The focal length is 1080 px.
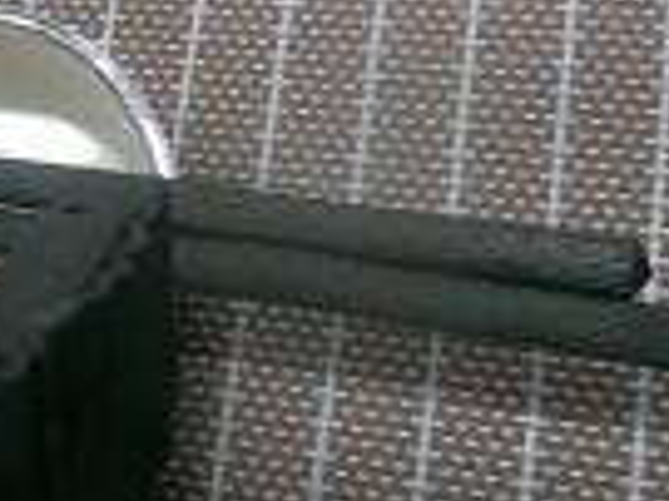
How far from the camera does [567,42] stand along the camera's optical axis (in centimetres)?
14.1

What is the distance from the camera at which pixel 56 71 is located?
0.451 ft

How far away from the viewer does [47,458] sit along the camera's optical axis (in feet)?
0.232

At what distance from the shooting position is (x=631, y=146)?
0.452 ft

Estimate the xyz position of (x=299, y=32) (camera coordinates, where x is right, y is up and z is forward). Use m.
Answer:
(-0.005, 0.030, 0.148)

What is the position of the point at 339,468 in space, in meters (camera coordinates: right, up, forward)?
(0.001, -0.027, 0.139)

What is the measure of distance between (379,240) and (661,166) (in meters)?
0.044

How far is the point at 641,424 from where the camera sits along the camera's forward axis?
0.133 m

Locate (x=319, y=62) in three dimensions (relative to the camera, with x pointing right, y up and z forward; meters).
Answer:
(-0.002, 0.026, 0.147)

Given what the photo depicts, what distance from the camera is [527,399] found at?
0.136 m

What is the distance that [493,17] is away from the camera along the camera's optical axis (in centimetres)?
14.3

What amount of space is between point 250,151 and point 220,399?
1.31 inches

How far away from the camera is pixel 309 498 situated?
0.139 meters

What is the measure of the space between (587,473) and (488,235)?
38 mm

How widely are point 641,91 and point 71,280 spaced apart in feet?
0.287

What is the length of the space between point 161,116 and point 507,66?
0.158ft

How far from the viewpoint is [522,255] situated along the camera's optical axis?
112 millimetres
